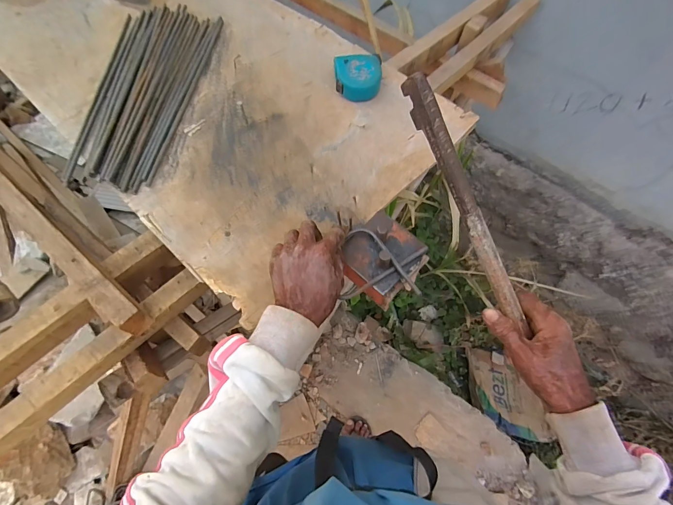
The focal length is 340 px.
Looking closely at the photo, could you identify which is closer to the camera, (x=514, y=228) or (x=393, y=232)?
(x=393, y=232)

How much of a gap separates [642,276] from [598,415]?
1152 mm

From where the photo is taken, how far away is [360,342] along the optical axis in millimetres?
1379

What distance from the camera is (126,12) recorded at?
0.69 meters

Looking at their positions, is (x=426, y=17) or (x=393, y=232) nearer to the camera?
(x=393, y=232)

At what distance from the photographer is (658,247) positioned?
1.09 m

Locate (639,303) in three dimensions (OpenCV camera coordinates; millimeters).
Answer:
(1077, 182, 1204)

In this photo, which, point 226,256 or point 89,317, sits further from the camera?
point 89,317

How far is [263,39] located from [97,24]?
344 millimetres

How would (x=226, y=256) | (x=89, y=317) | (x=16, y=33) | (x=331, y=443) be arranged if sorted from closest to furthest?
(x=331, y=443), (x=226, y=256), (x=89, y=317), (x=16, y=33)

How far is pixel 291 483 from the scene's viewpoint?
1.357 ft

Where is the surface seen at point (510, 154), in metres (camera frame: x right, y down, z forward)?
(0.627, -0.353, 1.222)

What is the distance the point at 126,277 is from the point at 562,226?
1.30 m

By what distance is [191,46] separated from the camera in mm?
645

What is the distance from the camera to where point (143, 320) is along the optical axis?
476 millimetres

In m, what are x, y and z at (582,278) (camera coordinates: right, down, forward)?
(0.937, 0.101, 1.290)

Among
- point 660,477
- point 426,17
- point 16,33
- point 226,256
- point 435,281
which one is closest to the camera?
point 660,477

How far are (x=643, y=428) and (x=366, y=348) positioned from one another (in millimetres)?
1311

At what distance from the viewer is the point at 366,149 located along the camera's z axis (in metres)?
0.55

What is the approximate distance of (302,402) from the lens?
4.255 ft

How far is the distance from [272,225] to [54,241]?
32.1 centimetres

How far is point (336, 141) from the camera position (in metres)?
0.56

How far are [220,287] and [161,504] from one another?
24.2cm
